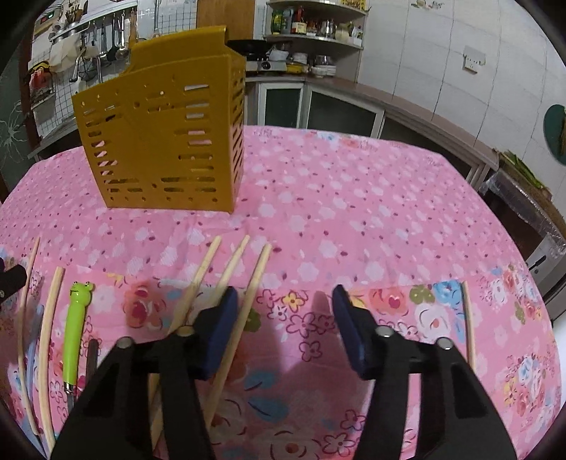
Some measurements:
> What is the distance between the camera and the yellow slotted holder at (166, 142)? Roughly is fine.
I'd estimate 14 cm.
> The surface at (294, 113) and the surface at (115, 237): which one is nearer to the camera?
Pretty sure it's the surface at (115, 237).
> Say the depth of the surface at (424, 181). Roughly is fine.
Depth: 27 cm.
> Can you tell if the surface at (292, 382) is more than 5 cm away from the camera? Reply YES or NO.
YES
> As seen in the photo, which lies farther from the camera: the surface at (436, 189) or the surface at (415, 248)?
The surface at (436, 189) is farther.
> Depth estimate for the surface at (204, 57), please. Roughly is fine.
Its depth is about 10 cm.
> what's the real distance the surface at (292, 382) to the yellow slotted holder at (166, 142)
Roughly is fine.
Somewhere around 18 cm.
